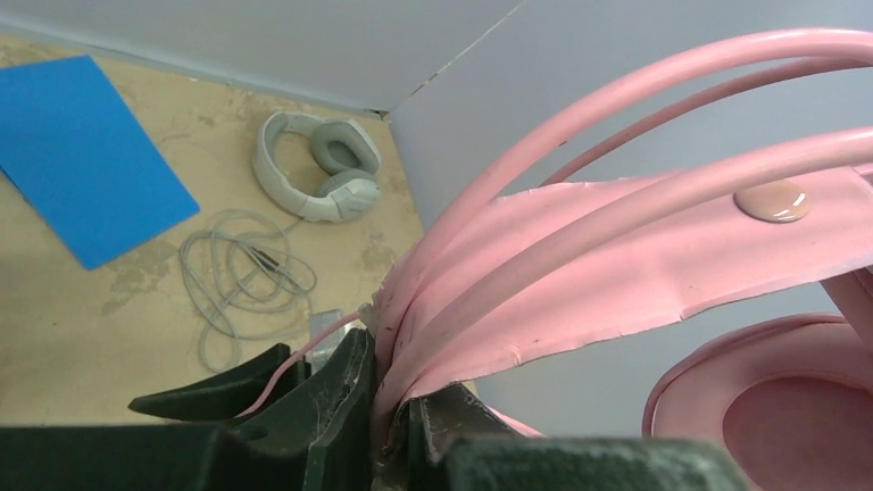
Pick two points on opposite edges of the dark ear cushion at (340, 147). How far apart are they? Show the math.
Physical size: about 9.8 cm
Edge pixels: (312, 149), (369, 146)
Size in the image = sqrt((369 - 312)^2 + (149 - 146)^2) = 57 px
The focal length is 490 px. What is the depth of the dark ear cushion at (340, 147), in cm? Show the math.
Depth = focal length * physical size / size in the image = 490 * 9.8 / 57 = 84.2 cm
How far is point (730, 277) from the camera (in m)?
0.083
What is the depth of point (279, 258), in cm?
69.9
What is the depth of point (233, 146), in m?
0.714
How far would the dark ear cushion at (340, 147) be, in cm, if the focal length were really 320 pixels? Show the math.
Depth = focal length * physical size / size in the image = 320 * 9.8 / 57 = 55.0 cm
